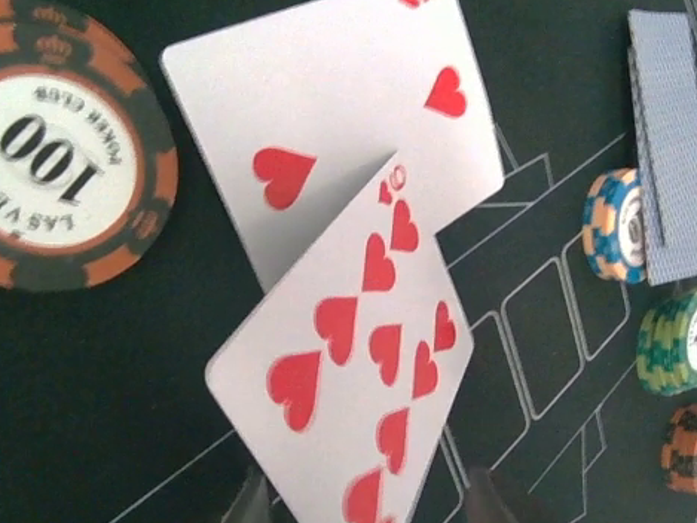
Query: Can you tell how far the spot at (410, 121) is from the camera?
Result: 148 millimetres
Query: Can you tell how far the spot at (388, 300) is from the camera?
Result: 125 millimetres
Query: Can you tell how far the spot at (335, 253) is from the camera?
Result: 112 millimetres
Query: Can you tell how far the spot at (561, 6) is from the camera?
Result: 189 millimetres
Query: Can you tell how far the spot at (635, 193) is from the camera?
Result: 204 millimetres
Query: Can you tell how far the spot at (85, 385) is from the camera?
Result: 102 millimetres
